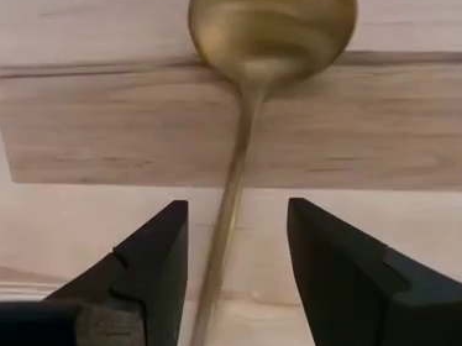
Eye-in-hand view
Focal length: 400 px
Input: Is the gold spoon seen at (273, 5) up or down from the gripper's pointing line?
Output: up
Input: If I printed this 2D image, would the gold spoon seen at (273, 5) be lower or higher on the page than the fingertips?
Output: higher
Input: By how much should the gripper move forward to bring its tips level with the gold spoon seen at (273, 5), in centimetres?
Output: 1.0 centimetres
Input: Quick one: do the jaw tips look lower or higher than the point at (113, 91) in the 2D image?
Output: lower
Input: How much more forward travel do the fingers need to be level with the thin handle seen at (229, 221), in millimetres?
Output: 23 millimetres
